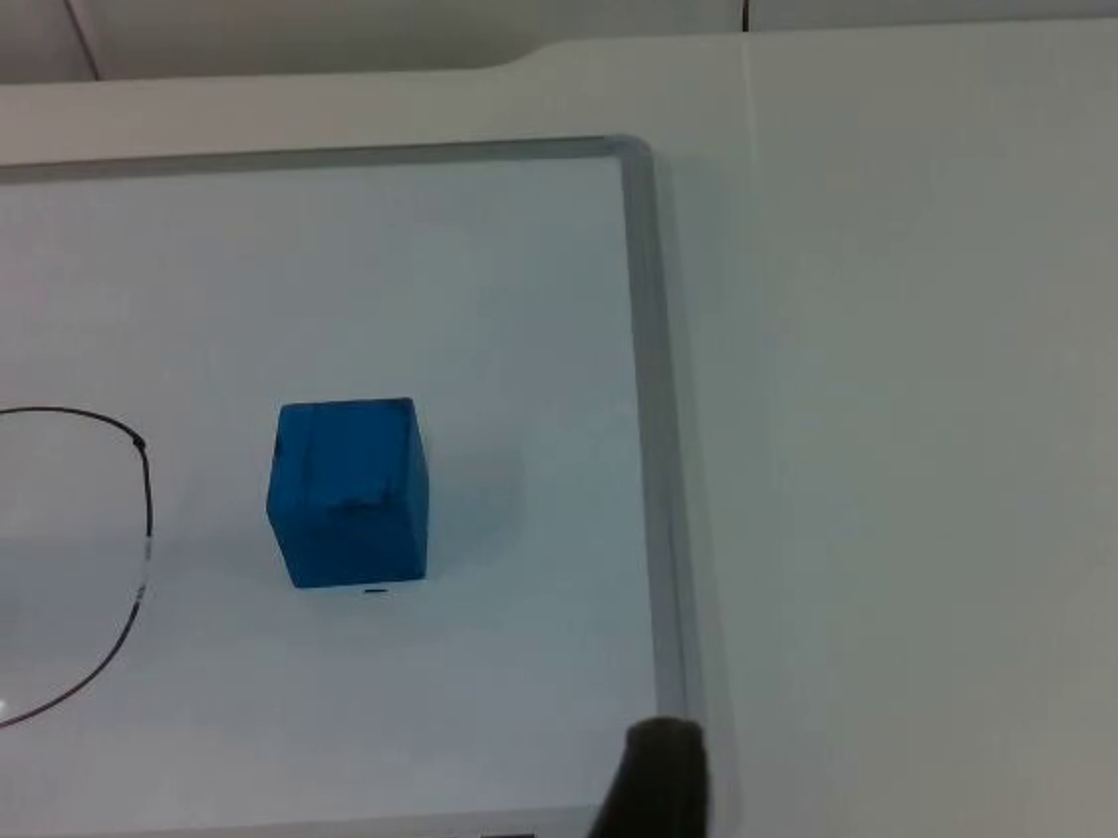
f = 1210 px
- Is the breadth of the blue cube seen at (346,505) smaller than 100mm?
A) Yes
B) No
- A)
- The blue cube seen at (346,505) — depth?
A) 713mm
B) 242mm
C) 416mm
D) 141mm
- C)
